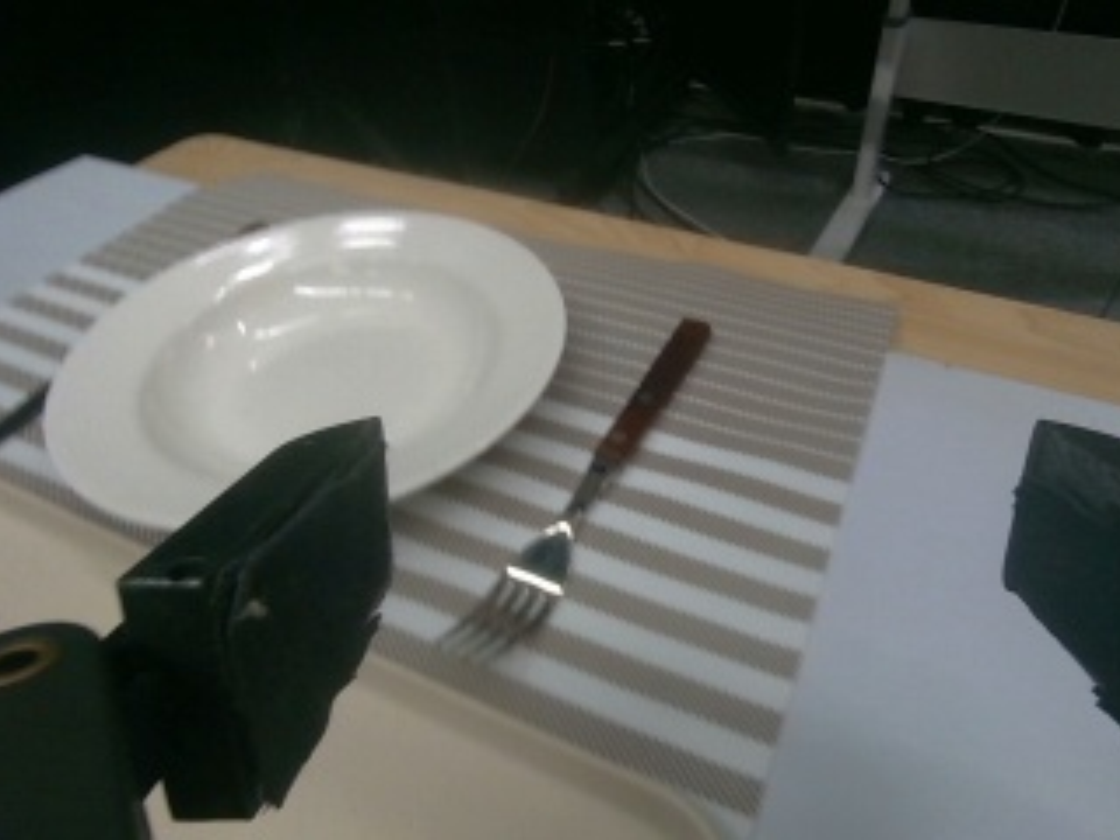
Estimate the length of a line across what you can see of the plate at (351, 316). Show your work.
Real size ≈ 20.8 cm
Edges: (51, 397), (565, 331)
Apparent size = sqrt((565 - 51)^2 + (397 - 331)^2) = 518 px
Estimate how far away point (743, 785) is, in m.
0.223
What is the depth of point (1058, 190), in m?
1.715
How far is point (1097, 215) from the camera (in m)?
1.642
